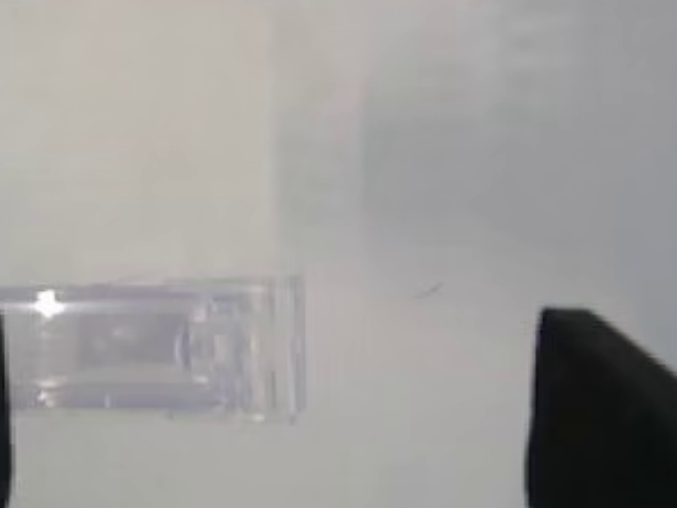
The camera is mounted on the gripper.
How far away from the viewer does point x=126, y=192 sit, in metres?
0.300m
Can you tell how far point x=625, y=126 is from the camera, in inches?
11.7in
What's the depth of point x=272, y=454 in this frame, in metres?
0.316m
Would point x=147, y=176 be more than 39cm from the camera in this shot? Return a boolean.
False
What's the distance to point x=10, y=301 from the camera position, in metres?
0.306m
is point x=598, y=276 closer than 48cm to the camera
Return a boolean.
True
